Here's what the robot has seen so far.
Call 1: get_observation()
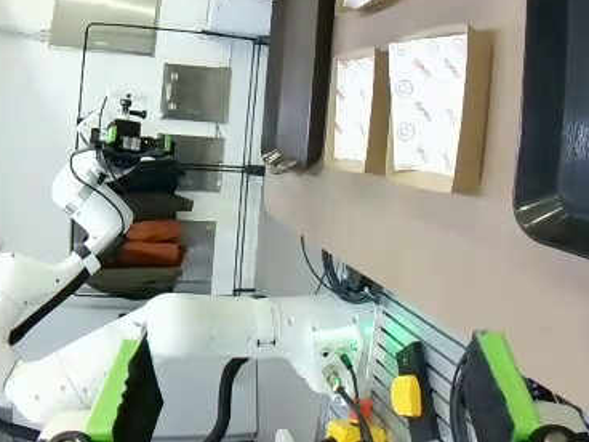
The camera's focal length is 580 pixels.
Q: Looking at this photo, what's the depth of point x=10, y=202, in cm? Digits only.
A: 396.3
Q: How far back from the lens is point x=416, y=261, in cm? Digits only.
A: 58.5
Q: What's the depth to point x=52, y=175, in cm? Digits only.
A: 404.3
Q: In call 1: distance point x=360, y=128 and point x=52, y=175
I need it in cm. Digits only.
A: 383.9
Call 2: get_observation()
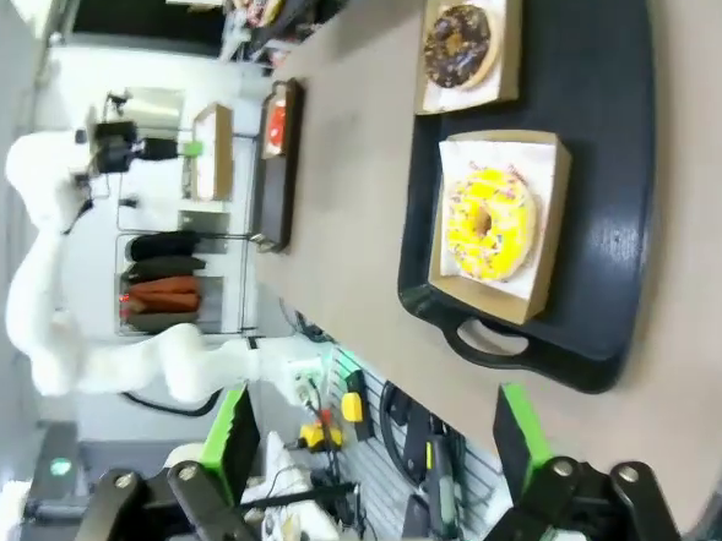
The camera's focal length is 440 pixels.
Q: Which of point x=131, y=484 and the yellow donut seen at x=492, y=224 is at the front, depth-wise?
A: point x=131, y=484
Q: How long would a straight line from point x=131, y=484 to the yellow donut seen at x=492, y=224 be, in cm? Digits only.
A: 32.5
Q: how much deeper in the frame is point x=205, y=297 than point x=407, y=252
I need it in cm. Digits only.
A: 383.1
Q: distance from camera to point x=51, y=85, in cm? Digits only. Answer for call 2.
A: 333.5
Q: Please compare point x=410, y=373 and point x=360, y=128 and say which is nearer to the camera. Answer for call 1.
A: point x=360, y=128
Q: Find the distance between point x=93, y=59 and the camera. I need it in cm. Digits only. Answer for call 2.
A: 350.7
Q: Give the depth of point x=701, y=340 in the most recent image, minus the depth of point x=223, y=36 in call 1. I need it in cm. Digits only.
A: -409.3
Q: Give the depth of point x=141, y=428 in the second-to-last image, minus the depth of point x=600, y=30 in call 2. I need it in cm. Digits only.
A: -14.6
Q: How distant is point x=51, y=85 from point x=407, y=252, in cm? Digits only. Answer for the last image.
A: 456.5
